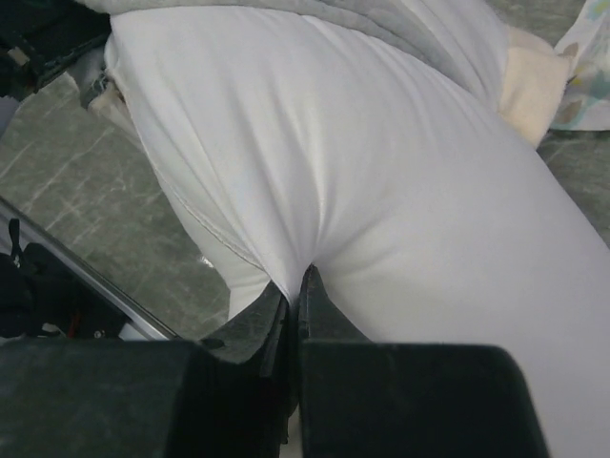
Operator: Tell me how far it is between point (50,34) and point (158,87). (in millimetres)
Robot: Estimated: 149 millimetres.
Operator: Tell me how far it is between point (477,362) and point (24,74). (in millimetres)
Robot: Estimated: 308 millimetres.
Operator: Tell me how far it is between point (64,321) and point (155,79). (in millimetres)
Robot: Estimated: 446 millimetres.
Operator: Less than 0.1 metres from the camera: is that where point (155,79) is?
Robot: no
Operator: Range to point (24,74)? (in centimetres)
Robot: The camera is 23.9 centimetres from point (24,74).
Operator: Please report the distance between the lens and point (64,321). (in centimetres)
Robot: I'd estimate 48.7 centimetres.
